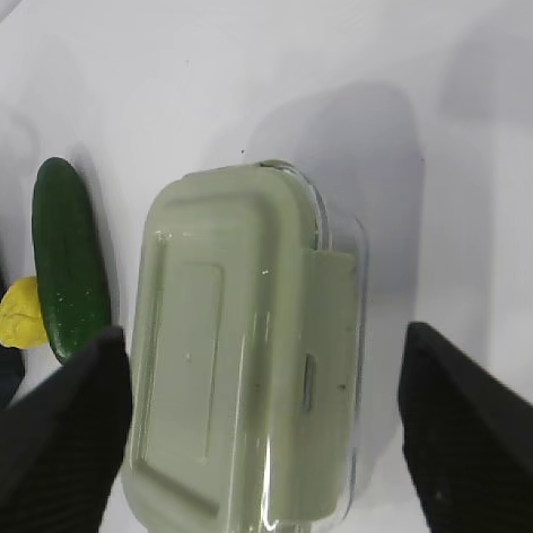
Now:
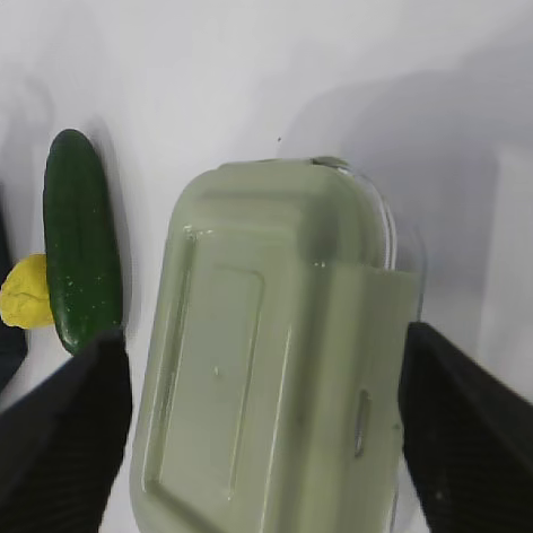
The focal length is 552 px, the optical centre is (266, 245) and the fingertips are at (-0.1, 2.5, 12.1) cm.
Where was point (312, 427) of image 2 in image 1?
[268, 392]
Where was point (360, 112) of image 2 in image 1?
[309, 122]
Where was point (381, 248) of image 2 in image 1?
[317, 233]
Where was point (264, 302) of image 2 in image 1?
[224, 289]
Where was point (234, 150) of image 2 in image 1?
[202, 164]
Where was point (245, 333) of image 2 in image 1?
[210, 318]
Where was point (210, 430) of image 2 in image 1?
[185, 408]
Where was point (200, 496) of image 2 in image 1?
[179, 466]
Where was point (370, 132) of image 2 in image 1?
[318, 140]
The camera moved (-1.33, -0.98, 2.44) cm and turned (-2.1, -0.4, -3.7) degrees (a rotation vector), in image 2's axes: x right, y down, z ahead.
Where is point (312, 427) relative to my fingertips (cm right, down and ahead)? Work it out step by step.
Same point in image 1: (268, 392)
Lens distortion: small
With the camera's turn undone = (268, 392) rotated by (2.1, 0.4, 3.7) degrees = (263, 370)
Shift in y = 370 − 427 = -57 px
Pixels from centre = 370 − 245 = 125 px
Depth = (focal length × move down − pixels from centre × move ahead) ÷ shift = (552 × (-0.98) − 125 × 2.44) ÷ (-57) = (-540.96 − 305) ÷ (-57) = -845.96 ÷ (-57) = 14.8 cm
Right of the camera = (x − centre x) × depth ÷ focal length = (312 − 266) × 14.8 ÷ 552 = 1.2 cm
Down from the camera = (y − centre y) × depth ÷ focal length = (427 − 245) × 14.8 ÷ 552 = 4.9 cm
From the fingertips = (right, down, depth) − fingertips = (1.2, 4.9, 14.8) − (-0.1, 2.5, 12.1) = (1.3, 2.4, 2.7) cm
Would the fingertips close on that exact spot? no
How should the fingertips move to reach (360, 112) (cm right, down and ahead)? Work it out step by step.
Same point in image 1: (309, 122)
Lens distortion: small
With the camera's turn undone = (309, 122) rotated by (2.1, 0.4, 3.7) degrees = (322, 104)
Shift in x = 322 − 360 = -38 px
Pixels from centre = 322 − 266 = 56 px
Depth = (focal length × move right − pixels from centre × move ahead) ÷ shift = (552 × (-1.33) − 56 × 2.44) ÷ (-38) = (-734.16 − 136.64) ÷ (-38) = -870.8 ÷ (-38) = 22.9 cm
Right of the camera = (x − centre x) × depth ÷ focal length = (360 − 266) × 22.9 ÷ 552 = 3.9 cm
Down from the camera = (y − centre y) × depth ÷ focal length = (112 − 245) × 22.9 ÷ 552 = -5.5 cm
From the fingertips = (right, down, depth) − fingertips = (3.9, -5.5, 22.9) − (-0.1, 2.5, 12.1) = (4.0, -8.0, 10.8) cm
Would the fingertips close on that exact spot? no
